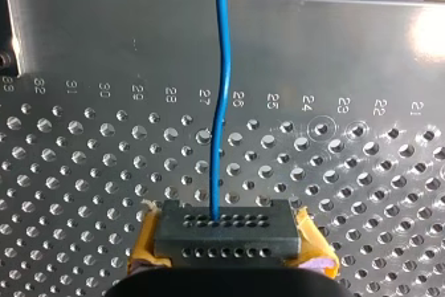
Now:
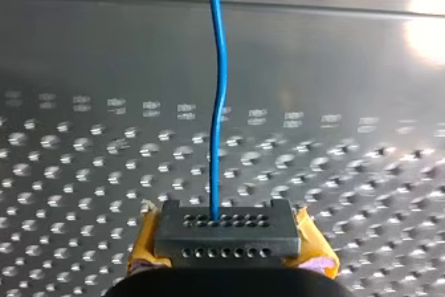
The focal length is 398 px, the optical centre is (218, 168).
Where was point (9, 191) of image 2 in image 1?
[94, 180]
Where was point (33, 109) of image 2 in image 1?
[125, 100]
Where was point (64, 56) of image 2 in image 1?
[159, 48]
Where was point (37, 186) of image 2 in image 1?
[122, 175]
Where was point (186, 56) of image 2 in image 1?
[279, 46]
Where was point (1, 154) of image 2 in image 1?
[90, 144]
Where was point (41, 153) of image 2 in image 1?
[129, 142]
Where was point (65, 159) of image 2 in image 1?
[152, 149]
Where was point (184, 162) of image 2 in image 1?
[268, 150]
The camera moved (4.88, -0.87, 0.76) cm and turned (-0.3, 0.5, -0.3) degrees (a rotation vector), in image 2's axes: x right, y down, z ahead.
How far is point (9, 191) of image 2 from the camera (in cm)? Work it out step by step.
Match in image 1: (94, 180)
Lens distortion: small
Corrected for the turn = (94, 180) rotated by (0.3, -0.5, 0.3) degrees = (90, 177)
Shift in x = 90 - 9 = 81 px
Pixels from centre = 90 - 218 = -128 px
Depth = (focal length · move right - pixels from centre · move ahead) / shift = (398 · 4.88 - (-128) · 0.76) / 81 = (1942.24 - (-97.28)) / 81 = 2039.52 / 81 = 25.2 cm
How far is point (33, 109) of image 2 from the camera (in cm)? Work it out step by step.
Match in image 1: (125, 100)
Lens distortion: small
Corrected for the turn = (125, 100) rotated by (0.3, -0.5, 0.3) degrees = (122, 97)
Shift in x = 122 - 33 = 89 px
Pixels from centre = 122 - 218 = -96 px
Depth = (focal length · move right - pixels from centre · move ahead) / shift = (398 · 4.88 - (-96) · 0.76) / 89 = (1942.24 - (-72.96)) / 89 = 2015.2 / 89 = 22.6 cm
